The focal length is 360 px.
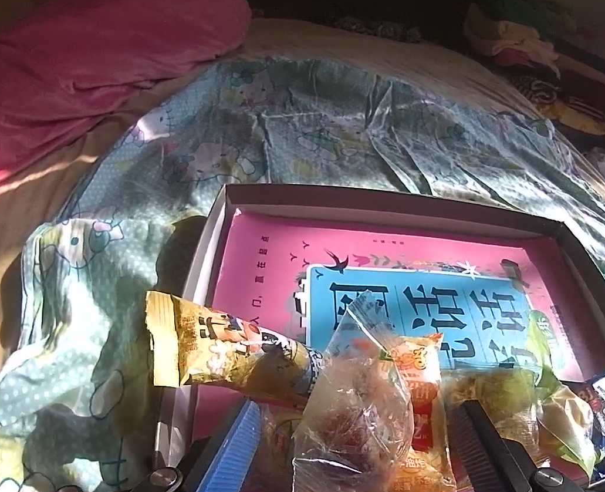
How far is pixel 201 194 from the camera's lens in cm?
29.0

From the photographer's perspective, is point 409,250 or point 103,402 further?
point 409,250

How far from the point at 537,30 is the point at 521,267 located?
1.60 m

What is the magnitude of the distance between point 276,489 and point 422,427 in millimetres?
70

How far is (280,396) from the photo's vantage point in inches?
5.79

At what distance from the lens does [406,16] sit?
4.898 ft

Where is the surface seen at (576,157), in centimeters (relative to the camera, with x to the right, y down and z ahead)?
(54.2, -21.1, 57.3)

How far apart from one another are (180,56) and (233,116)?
1.084 feet

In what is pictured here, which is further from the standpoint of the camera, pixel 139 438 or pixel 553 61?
pixel 553 61

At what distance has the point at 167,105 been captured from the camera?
1.413 feet

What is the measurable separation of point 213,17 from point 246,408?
0.85 metres

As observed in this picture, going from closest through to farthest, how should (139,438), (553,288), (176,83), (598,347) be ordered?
(139,438) → (598,347) → (553,288) → (176,83)

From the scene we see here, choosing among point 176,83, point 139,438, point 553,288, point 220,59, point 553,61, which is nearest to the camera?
point 139,438

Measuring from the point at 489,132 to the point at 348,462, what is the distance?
560mm

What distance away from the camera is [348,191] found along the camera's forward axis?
0.27 m

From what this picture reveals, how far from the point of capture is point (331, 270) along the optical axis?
0.799 ft

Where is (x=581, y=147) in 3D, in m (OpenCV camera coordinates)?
(1.189, -0.508, 1.219)

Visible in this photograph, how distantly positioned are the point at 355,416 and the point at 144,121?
41.2 centimetres

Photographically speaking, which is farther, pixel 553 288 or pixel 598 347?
pixel 553 288

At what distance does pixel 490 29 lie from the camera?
1286 millimetres

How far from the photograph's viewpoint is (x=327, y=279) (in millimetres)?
238

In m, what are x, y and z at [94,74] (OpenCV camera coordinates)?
(-0.329, -0.277, 0.452)

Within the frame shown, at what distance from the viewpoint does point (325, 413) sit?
0.11m
